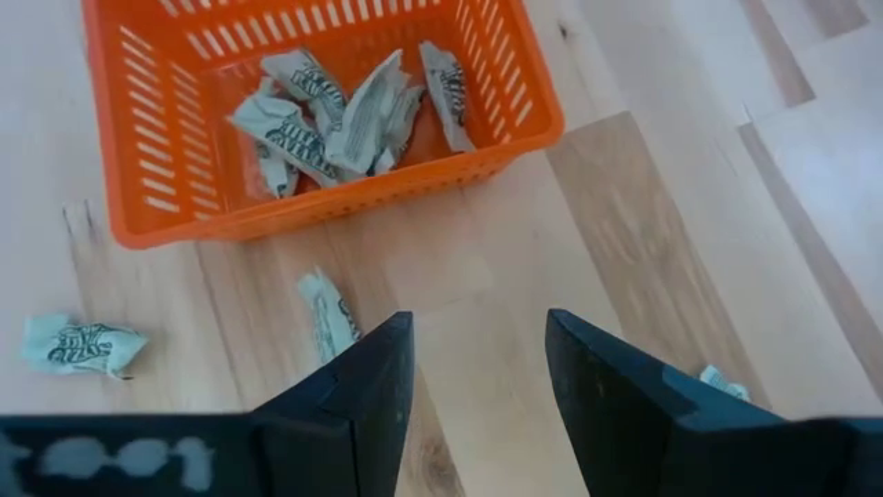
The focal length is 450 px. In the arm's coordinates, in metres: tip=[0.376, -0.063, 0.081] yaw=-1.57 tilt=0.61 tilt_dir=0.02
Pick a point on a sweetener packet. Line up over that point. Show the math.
Sweetener packet: pixel (446, 80)
Going straight down, the gripper lands at: (471, 348)
Offset right in the image ~ -0.010 m
Offset up in the image ~ 0.114 m
Image right, in the arm's axes = (cos(yaw), sin(yaw)) = (cos(-1.57), sin(-1.57)) = (0.001, -1.000)
Image up, in the arm's axes = (-sin(yaw), cos(yaw)) = (1.000, 0.001)
Move = offset right * image right + offset up * image up = -0.010 * (0.001, -1.000) + 0.114 * (1.000, 0.001) = (0.114, 0.010) m
Goal = tip + move = (0.376, -0.063) + (0.114, 0.010) = (0.490, -0.053) m
Length of the move = sqrt(0.114**2 + 0.010**2) = 0.114 m
Lined up to begin with (within 0.02 m)? 0.114 >= 0.02, so no
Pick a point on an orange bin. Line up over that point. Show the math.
Orange bin: pixel (175, 49)
Going straight down, the gripper lands at: (471, 348)
Offset right in the image ~ -0.129 m
Offset up in the image ~ 0.128 m
Image right, in the arm's axes = (cos(yaw), sin(yaw)) = (cos(-1.57), sin(-1.57)) = (0.001, -1.000)
Image up, in the arm's axes = (-sin(yaw), cos(yaw)) = (1.000, 0.001)
Move = offset right * image right + offset up * image up = -0.129 * (0.001, -1.000) + 0.128 * (1.000, 0.001) = (0.128, 0.129) m
Goal = tip + move = (0.376, -0.063) + (0.128, 0.129) = (0.504, 0.066) m
Length of the move = sqrt(0.128**2 + 0.129**2) = 0.182 m
Lined up to begin with (within 0.02 m)? 0.182 >= 0.02, so no
